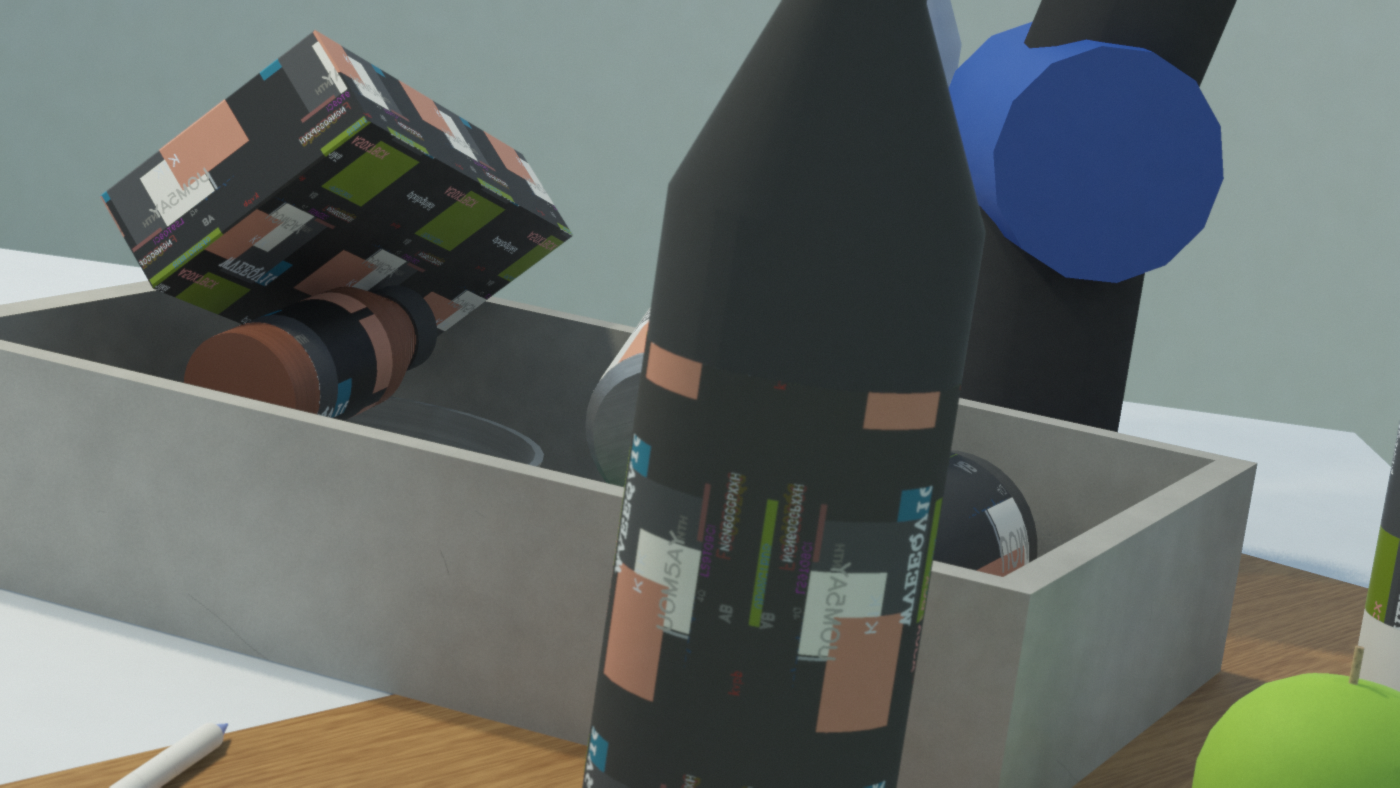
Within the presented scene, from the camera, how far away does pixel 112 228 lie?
16.422 feet

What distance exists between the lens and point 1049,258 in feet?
4.073

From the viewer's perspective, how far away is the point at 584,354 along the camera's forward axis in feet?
4.072

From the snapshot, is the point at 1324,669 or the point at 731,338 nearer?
the point at 731,338

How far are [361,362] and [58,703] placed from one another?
20.1 centimetres

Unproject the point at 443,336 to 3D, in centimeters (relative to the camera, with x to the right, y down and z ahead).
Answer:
(-9.6, -2.2, 126.3)

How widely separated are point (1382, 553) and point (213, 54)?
388.0 cm

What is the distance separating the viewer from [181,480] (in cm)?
102.4

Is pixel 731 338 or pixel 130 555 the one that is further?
pixel 130 555

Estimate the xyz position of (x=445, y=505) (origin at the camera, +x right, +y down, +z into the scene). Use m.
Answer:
(-0.075, 0.033, 0.989)

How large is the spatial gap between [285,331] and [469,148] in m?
0.115

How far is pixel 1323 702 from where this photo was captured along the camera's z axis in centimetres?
89.0

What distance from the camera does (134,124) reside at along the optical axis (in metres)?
4.960

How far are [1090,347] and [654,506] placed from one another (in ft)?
1.664

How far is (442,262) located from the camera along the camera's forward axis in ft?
3.886

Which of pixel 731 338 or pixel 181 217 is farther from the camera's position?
pixel 181 217

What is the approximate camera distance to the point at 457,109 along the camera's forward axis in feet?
14.816
